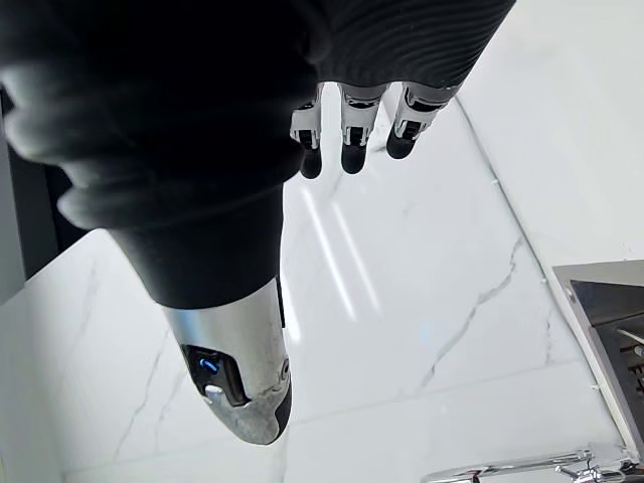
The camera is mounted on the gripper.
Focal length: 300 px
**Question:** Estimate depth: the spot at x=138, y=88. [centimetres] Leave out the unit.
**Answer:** 4.1

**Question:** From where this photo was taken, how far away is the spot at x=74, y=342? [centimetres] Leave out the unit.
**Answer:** 121.5

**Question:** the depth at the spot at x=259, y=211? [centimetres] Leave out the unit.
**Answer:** 6.4

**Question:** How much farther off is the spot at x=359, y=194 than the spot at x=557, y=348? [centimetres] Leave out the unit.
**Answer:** 19.3

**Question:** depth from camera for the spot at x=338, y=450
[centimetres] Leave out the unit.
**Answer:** 69.5

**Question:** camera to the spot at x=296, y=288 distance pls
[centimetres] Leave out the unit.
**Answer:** 78.2

